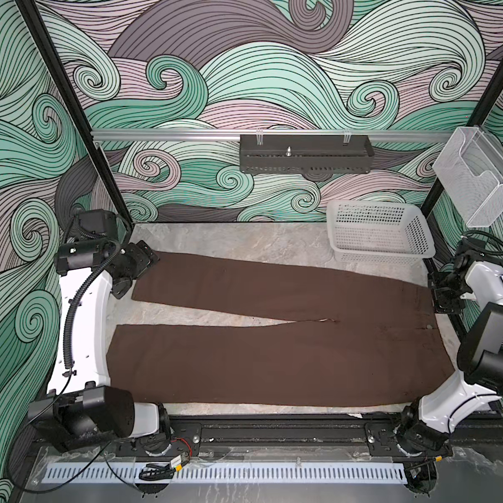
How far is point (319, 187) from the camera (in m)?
1.178
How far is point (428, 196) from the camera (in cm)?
118.6
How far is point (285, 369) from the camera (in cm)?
86.6
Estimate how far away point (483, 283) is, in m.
0.589
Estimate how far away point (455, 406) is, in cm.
56.3
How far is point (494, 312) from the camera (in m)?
0.482
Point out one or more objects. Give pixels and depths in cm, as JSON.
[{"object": "white plastic laundry basket", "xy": [359, 233], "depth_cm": 121.6}]
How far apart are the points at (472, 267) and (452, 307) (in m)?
0.202
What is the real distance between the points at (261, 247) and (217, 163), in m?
0.348
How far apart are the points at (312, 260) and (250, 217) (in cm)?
32.8
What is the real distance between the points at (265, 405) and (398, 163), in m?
0.913
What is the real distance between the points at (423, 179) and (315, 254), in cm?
49.5
